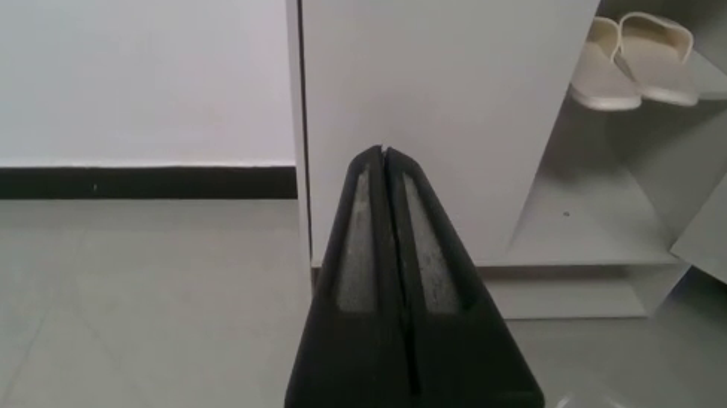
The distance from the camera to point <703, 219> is 0.52 m.
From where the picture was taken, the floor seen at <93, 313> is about 0.60 m away.
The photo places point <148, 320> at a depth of 0.60 m.
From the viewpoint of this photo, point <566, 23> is 0.35 m away.
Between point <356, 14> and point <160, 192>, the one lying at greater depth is point <160, 192>.
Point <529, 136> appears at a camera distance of 0.42 m.
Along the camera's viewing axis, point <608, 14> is 0.58 m out.
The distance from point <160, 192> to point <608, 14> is 0.65 m.
